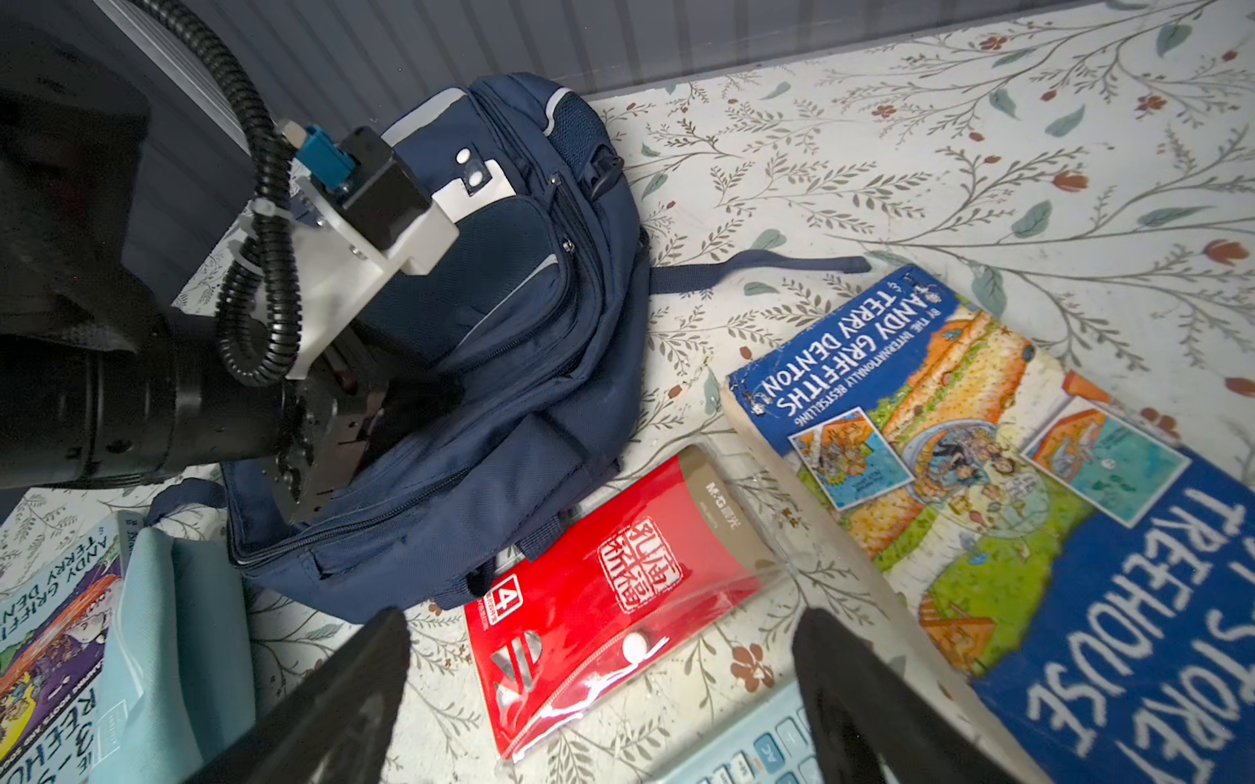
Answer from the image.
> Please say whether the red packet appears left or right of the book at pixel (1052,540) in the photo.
Left
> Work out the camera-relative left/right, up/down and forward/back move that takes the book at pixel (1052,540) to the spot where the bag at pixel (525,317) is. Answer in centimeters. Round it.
Left by 22 cm / up by 9 cm / forward by 10 cm
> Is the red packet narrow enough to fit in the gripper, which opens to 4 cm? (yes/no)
No
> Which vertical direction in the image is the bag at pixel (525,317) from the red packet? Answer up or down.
Up
